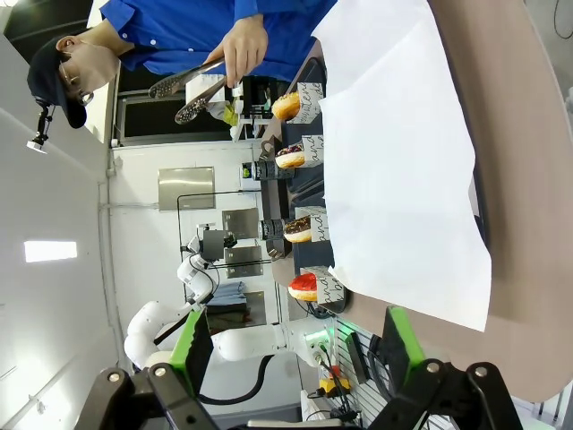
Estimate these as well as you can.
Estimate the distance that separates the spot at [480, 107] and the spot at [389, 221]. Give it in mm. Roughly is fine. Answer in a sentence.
I'd say 184 mm.

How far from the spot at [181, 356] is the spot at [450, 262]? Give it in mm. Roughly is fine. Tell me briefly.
~275 mm

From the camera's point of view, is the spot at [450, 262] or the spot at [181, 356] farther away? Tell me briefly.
The spot at [450, 262].

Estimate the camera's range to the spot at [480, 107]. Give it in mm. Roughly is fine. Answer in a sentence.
I'd say 252 mm.

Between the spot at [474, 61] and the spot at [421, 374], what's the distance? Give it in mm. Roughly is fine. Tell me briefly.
~291 mm

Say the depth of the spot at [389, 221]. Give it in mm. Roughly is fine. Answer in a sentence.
The spot at [389, 221] sits about 394 mm away.

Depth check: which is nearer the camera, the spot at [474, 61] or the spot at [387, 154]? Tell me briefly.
The spot at [474, 61].

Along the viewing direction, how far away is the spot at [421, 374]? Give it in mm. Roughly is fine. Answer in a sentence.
I'd say 89 mm.

